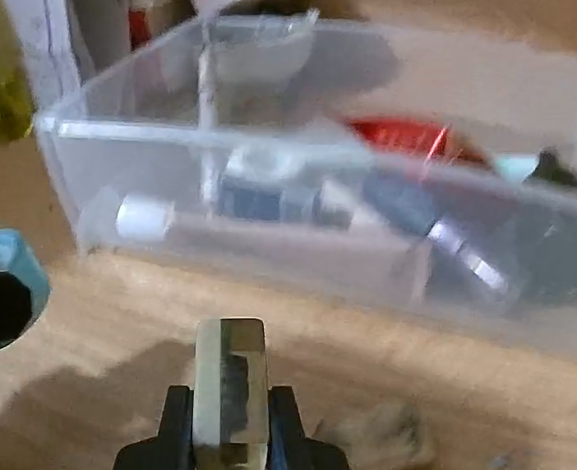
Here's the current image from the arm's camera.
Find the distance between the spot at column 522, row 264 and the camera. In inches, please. 6.6
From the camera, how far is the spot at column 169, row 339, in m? 0.203
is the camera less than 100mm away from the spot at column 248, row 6 no
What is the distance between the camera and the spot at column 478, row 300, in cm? 18.7
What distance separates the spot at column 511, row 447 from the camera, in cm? 15.7
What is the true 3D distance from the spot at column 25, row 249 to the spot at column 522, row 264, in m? 0.166
